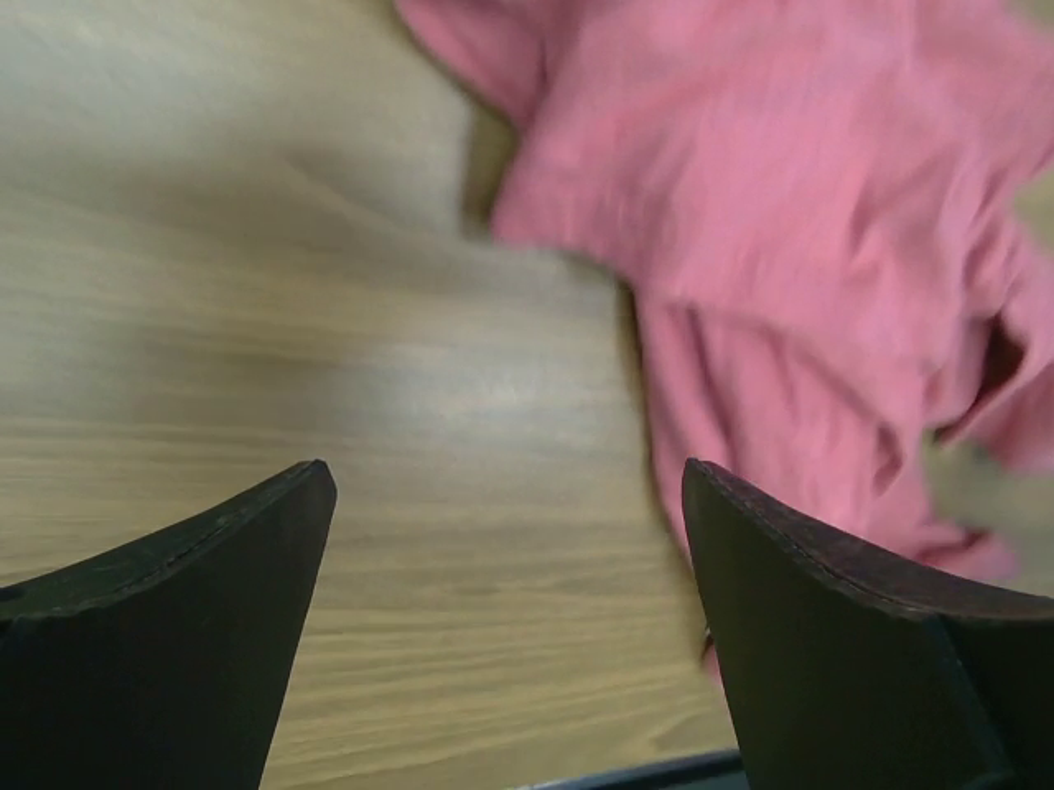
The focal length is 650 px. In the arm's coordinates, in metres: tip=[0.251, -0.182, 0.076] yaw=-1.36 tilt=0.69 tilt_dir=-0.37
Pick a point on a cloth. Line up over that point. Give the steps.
Cloth: at (796, 173)
Going straight down, the gripper lands at: (426, 393)
Error right in the picture ~ 0.112 m
Error up in the picture ~ 0.067 m
Picture right, in the arm's axes = (cos(yaw), sin(yaw)) = (cos(-1.36), sin(-1.36)) = (0.209, -0.978)
Picture up, in the arm's axes = (-sin(yaw), cos(yaw)) = (0.978, 0.209)
Move = error right * picture right + error up * picture up = 0.112 * (0.209, -0.978) + 0.067 * (0.978, 0.209) = (0.089, -0.096) m
New position = tip + move = (0.251, -0.182) + (0.089, -0.096) = (0.340, -0.278) m
Length of the move = sqrt(0.089**2 + (-0.096)**2) = 0.131 m
Lined up to begin with (within 0.02 m)? 0.131 >= 0.02, so no
